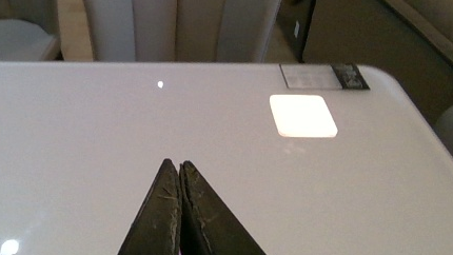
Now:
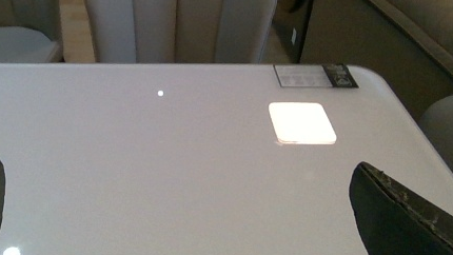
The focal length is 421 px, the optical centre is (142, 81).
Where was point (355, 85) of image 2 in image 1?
[366, 87]
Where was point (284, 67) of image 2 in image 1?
[291, 67]
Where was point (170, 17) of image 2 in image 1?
[170, 11]
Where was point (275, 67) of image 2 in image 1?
[281, 67]
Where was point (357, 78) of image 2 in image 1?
[368, 79]
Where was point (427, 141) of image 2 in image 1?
[442, 147]
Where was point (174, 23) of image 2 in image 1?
[175, 17]
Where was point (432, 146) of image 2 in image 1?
[448, 152]
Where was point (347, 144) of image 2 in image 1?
[357, 150]
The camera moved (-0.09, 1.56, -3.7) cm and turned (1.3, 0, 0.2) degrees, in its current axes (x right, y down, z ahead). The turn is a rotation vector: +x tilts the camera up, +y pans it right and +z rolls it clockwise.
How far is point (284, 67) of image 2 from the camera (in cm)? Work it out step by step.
Same point in image 1: (291, 67)
Lens distortion: small
With the camera's turn undone = (291, 67) rotated by (-1.3, 0, -0.2) degrees = (291, 76)
Shift in y = 76 − 67 = 9 px, too small to triangulate
Estimated depth ≈ 82.7 cm
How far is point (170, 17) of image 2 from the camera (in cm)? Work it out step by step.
Same point in image 1: (170, 11)
Lens distortion: small
With the camera's turn undone = (170, 11) rotated by (-1.3, 0, -0.2) degrees = (170, 21)
Shift in y = 21 − 17 = 4 px, too small to triangulate
Estimated depth ≈ 107.4 cm
